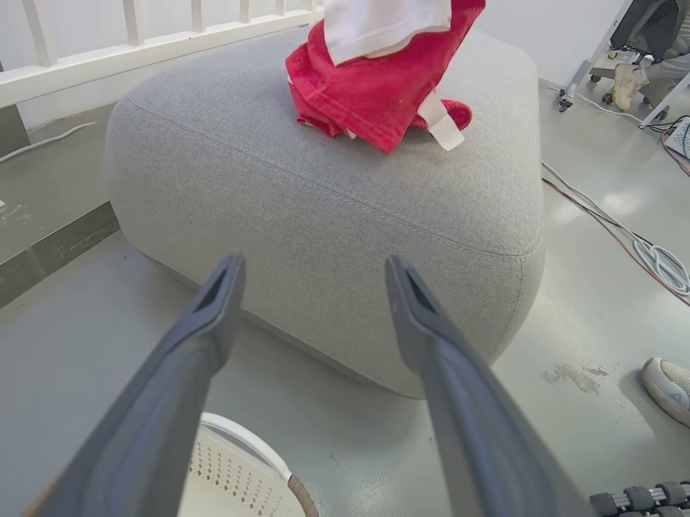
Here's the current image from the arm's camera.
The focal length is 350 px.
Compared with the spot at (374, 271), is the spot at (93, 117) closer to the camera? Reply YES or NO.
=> NO.
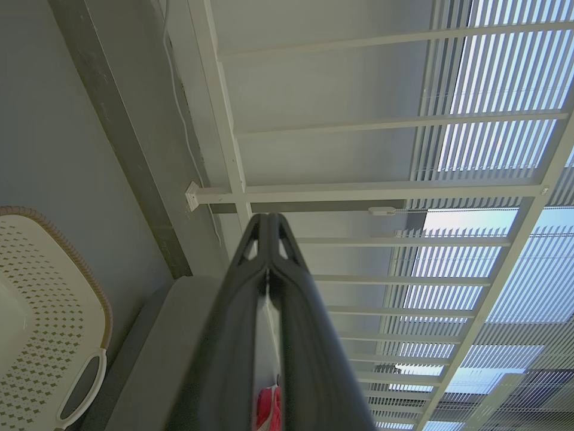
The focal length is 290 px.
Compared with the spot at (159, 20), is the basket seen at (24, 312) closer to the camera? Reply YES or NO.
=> YES.
